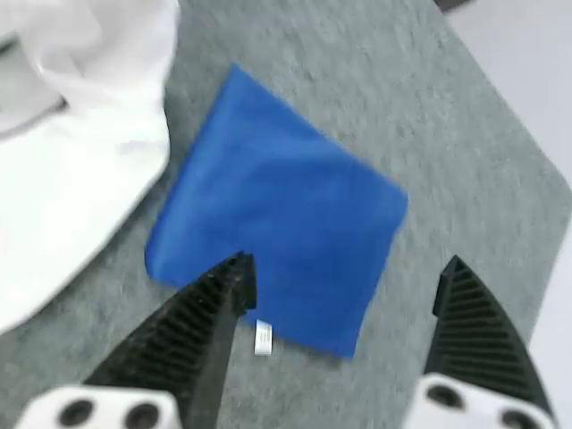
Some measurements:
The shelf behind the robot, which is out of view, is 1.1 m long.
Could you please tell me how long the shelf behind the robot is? 1.1 m
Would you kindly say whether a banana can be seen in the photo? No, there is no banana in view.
Assess if the surface at 367,275 is at a larger distance from the camera than the surface at 450,388. Yes or no? Yes.
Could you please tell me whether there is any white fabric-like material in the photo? Yes, there is white fabric-like material on the left side.
Please compute the straight-line distance between the surface at 450,388 and the surface at 367,275. 25.7 cm.
Based on this photo, what's the distance between the spot at 277,206 and the surface at 548,238? 39.8 cm.
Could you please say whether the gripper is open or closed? The gripper is open.
delta depth the surface at 430,321 vs the spot at 277,206? 11.3 cm.
